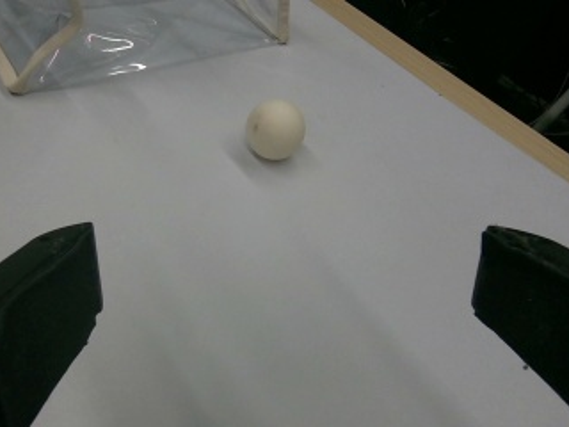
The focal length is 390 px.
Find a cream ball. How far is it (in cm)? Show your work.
Pixel: (274, 128)
Edge pixels: (275, 98), (275, 161)
Size in the image = 161 - 98 = 63 px
Physical size: about 4.0 cm
Depth = focal length * physical size / size in the image = 390 * 4.0 / 63 = 24.8 cm
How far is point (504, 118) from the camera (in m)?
0.403
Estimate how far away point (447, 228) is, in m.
0.258
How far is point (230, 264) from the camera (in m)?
0.212
